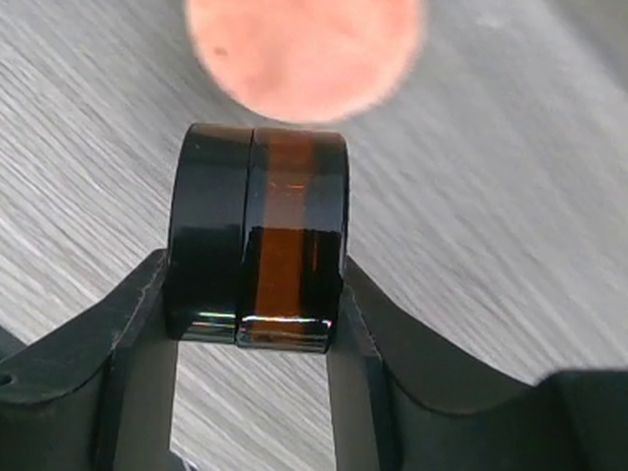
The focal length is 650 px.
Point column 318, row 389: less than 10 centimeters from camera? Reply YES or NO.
NO
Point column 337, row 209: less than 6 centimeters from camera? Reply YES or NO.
NO
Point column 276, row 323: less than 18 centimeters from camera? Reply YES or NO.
YES
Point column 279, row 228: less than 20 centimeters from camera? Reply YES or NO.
YES
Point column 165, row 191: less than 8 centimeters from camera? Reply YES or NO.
NO
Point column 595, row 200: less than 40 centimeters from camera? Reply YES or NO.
YES
